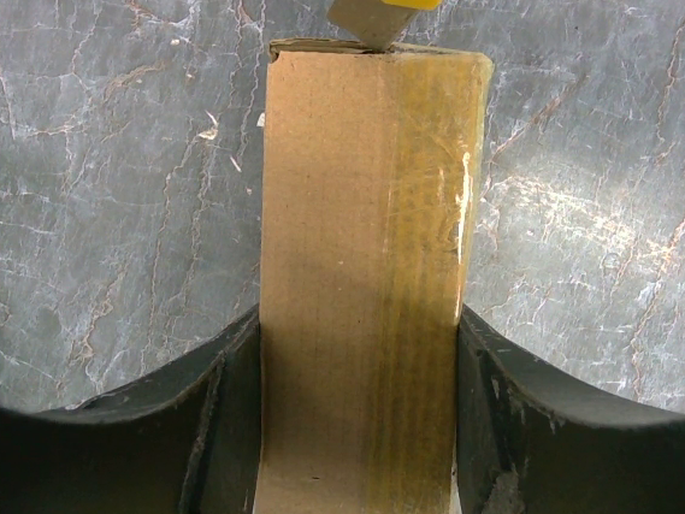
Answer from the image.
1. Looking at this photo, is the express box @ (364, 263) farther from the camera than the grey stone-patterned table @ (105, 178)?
No
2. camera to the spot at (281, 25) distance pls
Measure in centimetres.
20.3 cm
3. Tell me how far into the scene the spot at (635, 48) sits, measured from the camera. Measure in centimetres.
19.2 cm
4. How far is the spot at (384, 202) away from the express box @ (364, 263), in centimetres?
1.6 cm
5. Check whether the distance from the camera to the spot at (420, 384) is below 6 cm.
No
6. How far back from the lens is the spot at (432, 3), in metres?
0.089 m
